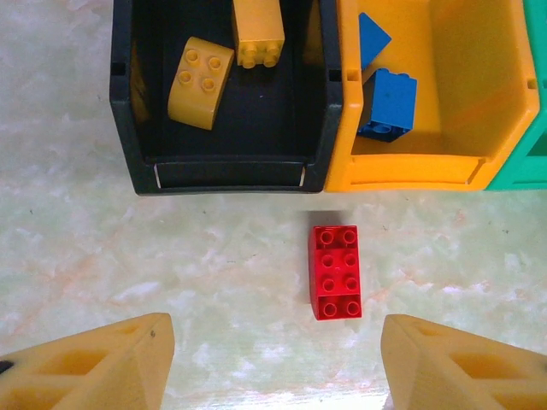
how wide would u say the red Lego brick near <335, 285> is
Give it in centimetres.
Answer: roughly 3.4 centimetres
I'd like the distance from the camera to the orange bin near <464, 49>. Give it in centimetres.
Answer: roughly 24.5 centimetres
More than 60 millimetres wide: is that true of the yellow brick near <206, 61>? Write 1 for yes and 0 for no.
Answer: 0
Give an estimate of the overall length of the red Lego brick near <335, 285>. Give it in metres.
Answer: roughly 0.062 metres
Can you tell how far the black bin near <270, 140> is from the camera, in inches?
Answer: roughly 9.9 inches
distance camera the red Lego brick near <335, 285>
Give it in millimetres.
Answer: roughly 225 millimetres
